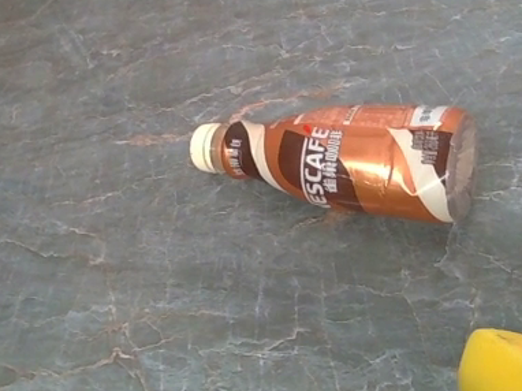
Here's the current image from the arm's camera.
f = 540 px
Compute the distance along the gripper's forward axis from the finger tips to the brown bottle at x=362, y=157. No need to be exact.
16 centimeters
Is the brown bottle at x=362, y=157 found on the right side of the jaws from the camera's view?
yes
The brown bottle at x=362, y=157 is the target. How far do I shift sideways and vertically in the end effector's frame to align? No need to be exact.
8 centimeters to the right and 4 centimeters down
